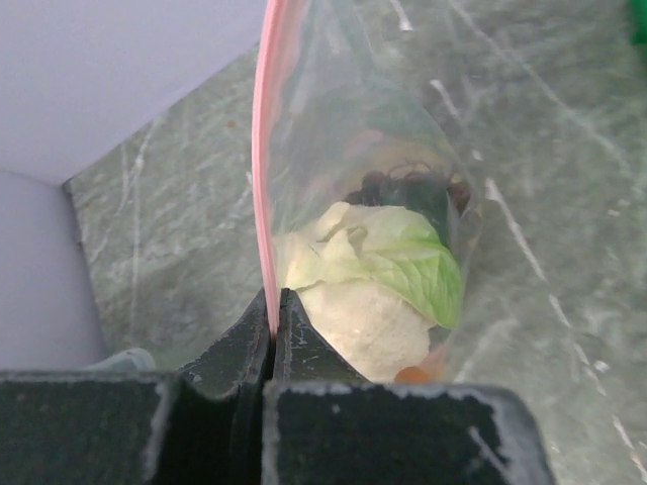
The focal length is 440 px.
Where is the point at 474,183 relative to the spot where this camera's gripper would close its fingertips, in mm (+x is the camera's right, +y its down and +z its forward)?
(152, -72, 257)

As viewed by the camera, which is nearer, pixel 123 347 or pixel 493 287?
pixel 493 287

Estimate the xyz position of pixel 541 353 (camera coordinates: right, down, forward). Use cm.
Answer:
(18.0, 9.2, 36.9)

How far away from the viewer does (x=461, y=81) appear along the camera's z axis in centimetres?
41.9

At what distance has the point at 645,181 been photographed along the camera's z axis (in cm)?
35.5

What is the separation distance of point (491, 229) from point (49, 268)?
0.557 meters

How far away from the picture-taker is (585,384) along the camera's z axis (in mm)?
355

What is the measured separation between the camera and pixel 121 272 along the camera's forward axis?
560mm

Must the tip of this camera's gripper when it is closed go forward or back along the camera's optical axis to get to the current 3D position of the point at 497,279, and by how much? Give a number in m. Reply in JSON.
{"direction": "forward", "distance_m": 0.240}

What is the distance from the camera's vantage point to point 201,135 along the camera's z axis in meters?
0.533

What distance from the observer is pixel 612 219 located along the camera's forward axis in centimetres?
36.1

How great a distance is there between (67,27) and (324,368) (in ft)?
1.552

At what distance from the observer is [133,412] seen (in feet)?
0.104

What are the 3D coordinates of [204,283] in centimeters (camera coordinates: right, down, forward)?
(-14.0, 4.8, 50.7)

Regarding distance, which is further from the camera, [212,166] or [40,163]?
[40,163]

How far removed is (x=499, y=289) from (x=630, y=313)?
0.094 m

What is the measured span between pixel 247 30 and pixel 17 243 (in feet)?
1.311

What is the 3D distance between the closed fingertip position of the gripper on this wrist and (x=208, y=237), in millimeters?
384

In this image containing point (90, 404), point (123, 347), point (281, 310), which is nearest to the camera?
point (90, 404)

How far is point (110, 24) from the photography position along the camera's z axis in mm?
424

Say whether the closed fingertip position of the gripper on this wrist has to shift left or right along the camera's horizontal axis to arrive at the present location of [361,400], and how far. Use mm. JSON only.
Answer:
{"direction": "right", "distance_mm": 17}

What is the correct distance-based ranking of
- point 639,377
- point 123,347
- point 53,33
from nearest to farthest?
point 639,377, point 53,33, point 123,347

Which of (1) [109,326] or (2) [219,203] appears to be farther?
(1) [109,326]

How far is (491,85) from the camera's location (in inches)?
16.07

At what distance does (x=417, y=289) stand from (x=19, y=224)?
1.898 ft

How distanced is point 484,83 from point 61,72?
43.6 centimetres

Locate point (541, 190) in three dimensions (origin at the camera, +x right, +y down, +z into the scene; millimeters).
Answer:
(186, -44, 383)
